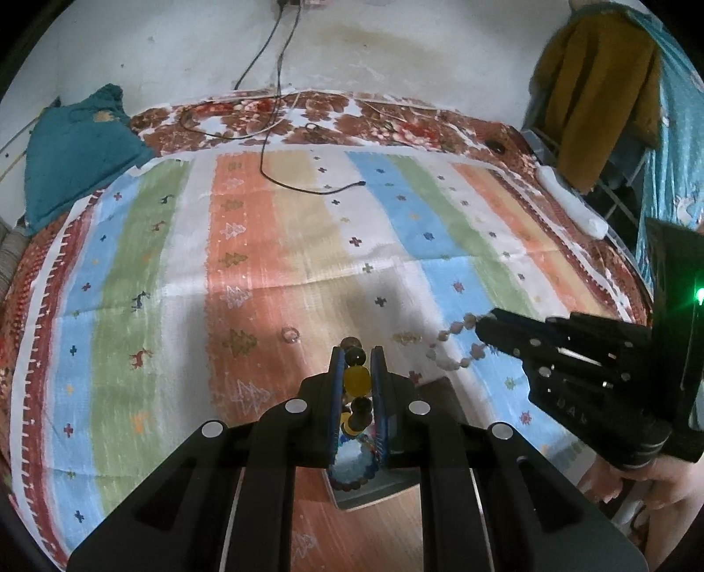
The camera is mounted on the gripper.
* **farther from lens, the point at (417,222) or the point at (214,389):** The point at (417,222)
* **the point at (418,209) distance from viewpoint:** 52.7 centimetres
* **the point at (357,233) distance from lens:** 44.3 centimetres
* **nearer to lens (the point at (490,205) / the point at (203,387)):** The point at (203,387)
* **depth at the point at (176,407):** 22.2 centimetres
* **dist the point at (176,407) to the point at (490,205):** 77.0 centimetres
